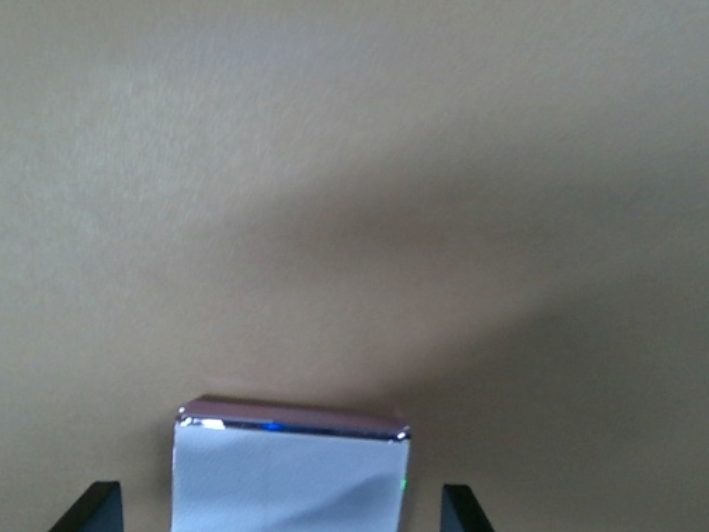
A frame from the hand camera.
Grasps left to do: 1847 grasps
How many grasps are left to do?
1847 grasps

How far ahead, along the approach direction, is the point at x=288, y=525 from the gripper fingers?
The fingertips would draw even with the point at x=288, y=525 after a forward move of 0.7 cm.

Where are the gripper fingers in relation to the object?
One on each side of it

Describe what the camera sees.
A boxy object with a pale bluish-grey face and a shiny metallic edge is at the bottom of the view, partly cut off. The dark tips of two gripper fingers are visible on either side of it. The rest of the view is a plain beige surface with soft shadows.

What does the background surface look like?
It is a plain beige or tan surface with soft shadows across it.

